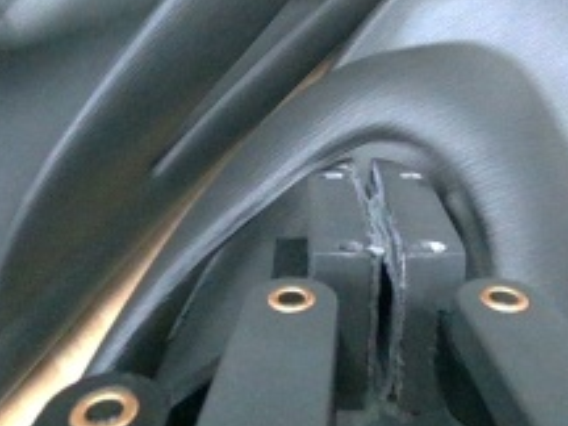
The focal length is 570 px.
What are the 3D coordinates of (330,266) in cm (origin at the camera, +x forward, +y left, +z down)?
(8.0, -0.7, 0.7)

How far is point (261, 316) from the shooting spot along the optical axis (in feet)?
0.230

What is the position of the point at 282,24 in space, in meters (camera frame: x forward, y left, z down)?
(0.158, 0.000, -0.053)

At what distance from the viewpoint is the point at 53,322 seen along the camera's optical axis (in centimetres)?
15.4

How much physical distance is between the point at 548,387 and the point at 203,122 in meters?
0.114

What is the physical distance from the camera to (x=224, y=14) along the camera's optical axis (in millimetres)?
139

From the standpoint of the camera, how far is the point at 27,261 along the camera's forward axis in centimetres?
13.6

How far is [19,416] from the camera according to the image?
0.164m

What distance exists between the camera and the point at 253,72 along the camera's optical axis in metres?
0.157

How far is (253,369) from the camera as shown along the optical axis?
0.204 feet

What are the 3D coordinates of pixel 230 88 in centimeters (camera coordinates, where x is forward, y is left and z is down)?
(15.7, 1.5, -3.5)

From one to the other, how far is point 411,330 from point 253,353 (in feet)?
0.088

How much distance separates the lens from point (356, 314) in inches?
3.22

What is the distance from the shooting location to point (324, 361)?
62 mm
